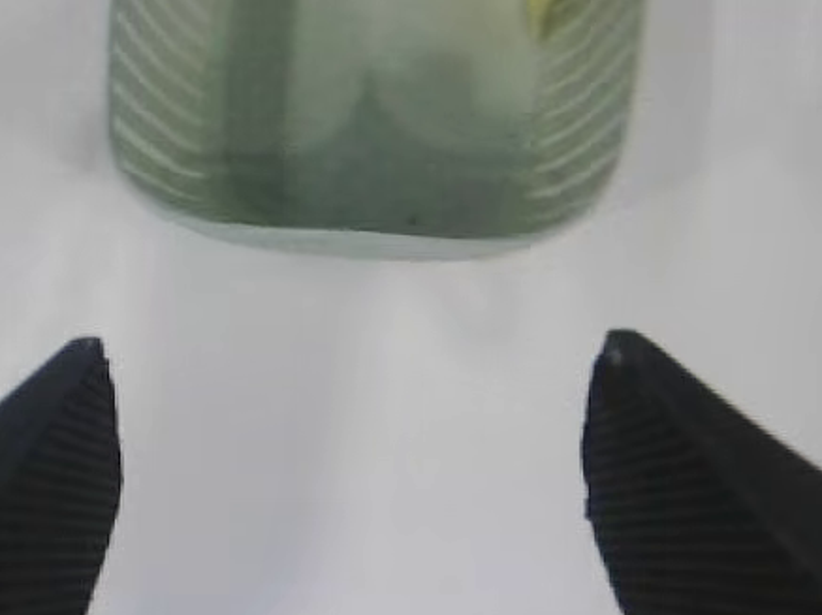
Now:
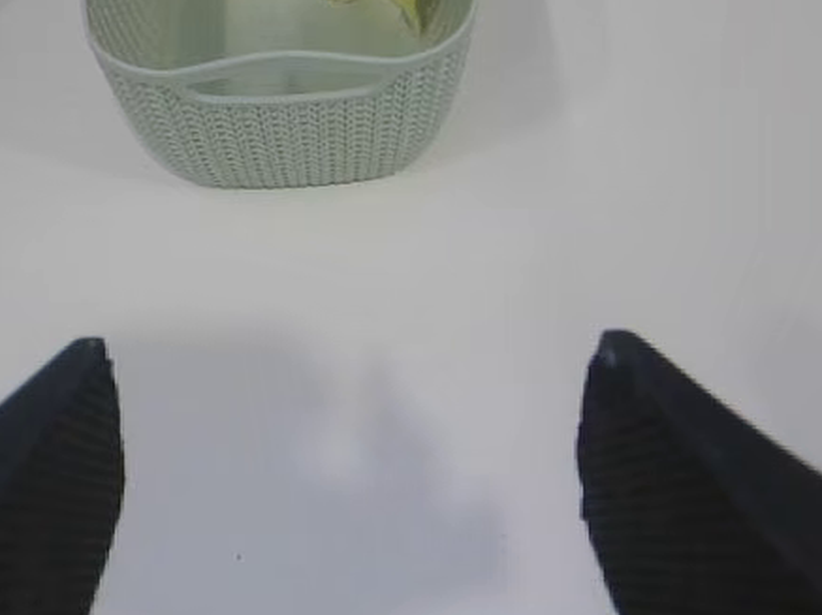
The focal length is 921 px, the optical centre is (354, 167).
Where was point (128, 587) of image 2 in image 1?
out of view
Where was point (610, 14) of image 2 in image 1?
[803, 38]
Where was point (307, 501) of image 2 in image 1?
out of view
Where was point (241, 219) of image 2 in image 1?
[292, 285]
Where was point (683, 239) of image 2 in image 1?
out of view
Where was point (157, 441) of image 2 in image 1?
[175, 563]
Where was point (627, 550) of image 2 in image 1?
on the gripper
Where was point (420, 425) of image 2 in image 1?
[467, 596]
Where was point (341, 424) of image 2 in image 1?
[379, 577]
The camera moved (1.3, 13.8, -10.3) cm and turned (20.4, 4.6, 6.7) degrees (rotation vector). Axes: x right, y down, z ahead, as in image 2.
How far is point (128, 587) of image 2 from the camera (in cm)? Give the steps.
In image 1: out of view, so can't triangulate
Depth ≈ 31.4 cm
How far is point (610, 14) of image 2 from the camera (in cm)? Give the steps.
In image 1: (803, 38)
Lens distortion: small
Corrected for the turn = (803, 38) rotated by (-20.4, -4.6, -6.7) degrees = (718, 322)
Shift in y = 322 − 14 = 308 px
Pixels from centre = 322 − 167 = 155 px
Depth = (focal length × move down − pixels from centre × move ahead) ÷ shift = (921 × 13.8 − 155 × (-10.3)) ÷ 308 = (12709.8 − (-1596.5)) ÷ 308 = 14306.3 ÷ 308 = 46.4 cm
